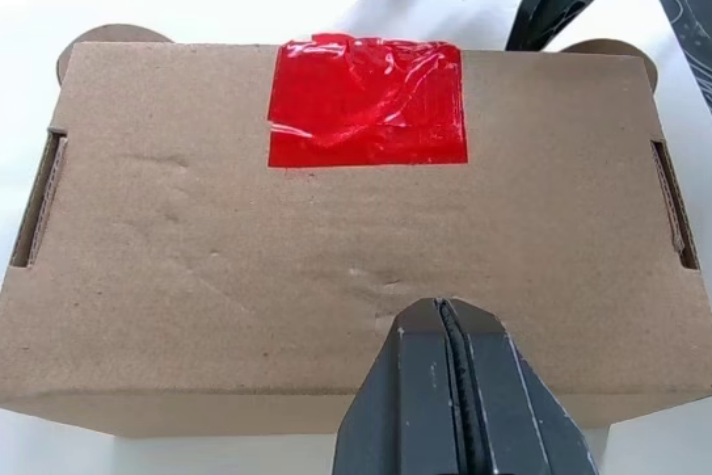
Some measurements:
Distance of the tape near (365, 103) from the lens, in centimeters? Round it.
About 13 cm.
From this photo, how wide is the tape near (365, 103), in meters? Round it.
About 0.05 m across.
